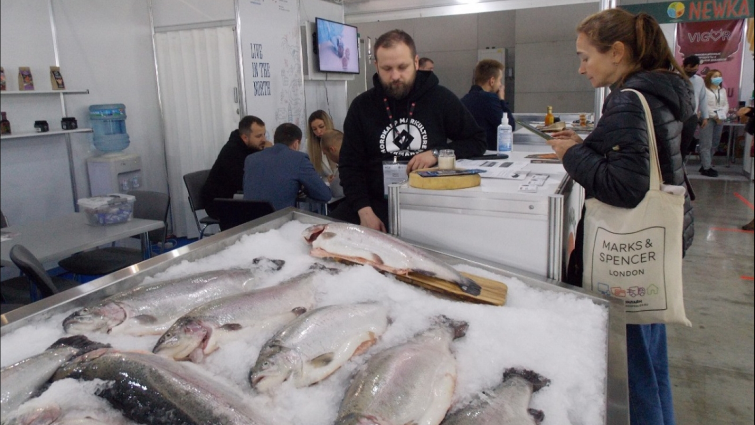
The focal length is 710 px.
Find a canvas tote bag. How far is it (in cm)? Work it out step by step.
Location: (639, 248)
Edges: (636, 323), (641, 94)
Span in pixels = sqrt((641 - 636)^2 + (323 - 94)^2) = 229 px
True span ≈ 75.1 cm
Distance from the camera = focal length * true span / span in pixels = 710 * 75.1 / 229 = 232.8 cm
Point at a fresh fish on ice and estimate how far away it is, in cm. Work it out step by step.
Location: (164, 301)
Edges: (66, 330), (281, 265)
Span in pixels = sqrt((281 - 66)^2 + (330 - 265)^2) = 225 px
True span ≈ 58.8 cm
Distance from the camera = focal length * true span / span in pixels = 710 * 58.8 / 225 = 185.5 cm
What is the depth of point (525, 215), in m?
2.37
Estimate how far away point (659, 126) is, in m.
2.32
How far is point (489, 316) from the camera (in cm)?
200.5
